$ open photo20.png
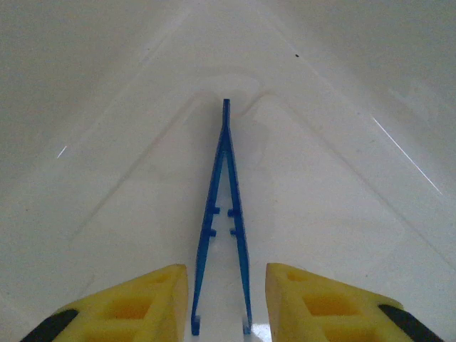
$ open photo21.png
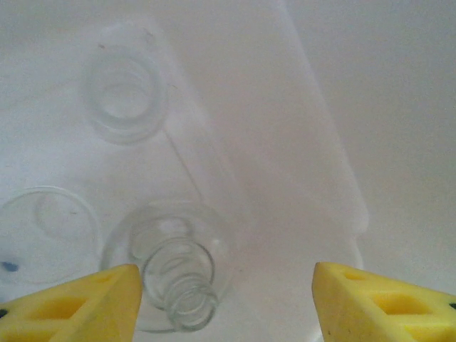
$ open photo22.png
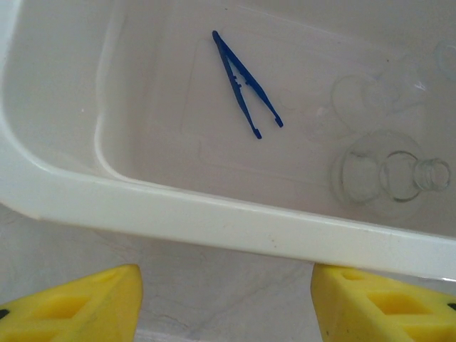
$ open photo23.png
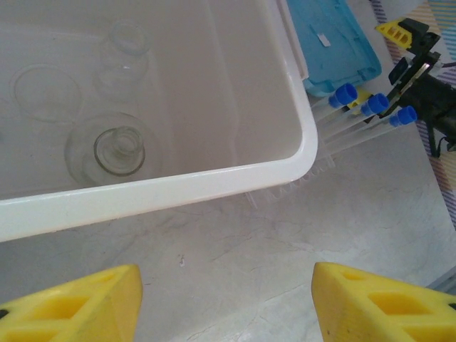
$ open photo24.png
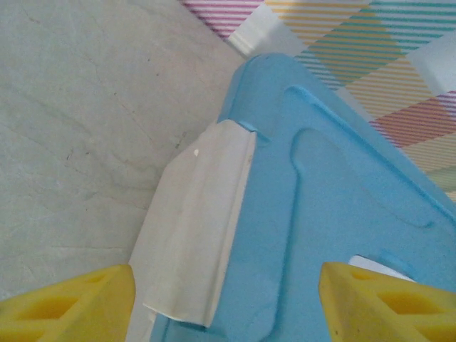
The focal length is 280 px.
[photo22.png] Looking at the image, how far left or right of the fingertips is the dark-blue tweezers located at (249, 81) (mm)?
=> Right by 23 mm.
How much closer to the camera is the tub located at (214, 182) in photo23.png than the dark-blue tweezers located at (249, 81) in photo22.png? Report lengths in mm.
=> 134 mm.
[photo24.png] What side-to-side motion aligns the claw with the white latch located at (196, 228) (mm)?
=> Left by 13 mm.
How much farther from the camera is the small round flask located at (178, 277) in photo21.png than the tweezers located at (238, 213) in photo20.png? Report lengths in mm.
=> 87 mm.
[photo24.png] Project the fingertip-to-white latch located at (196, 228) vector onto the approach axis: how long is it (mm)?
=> About 30 mm.
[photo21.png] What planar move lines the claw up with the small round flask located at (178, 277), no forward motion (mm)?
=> Left by 35 mm, down by 93 mm.
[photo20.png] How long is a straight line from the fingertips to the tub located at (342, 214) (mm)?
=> About 69 mm.
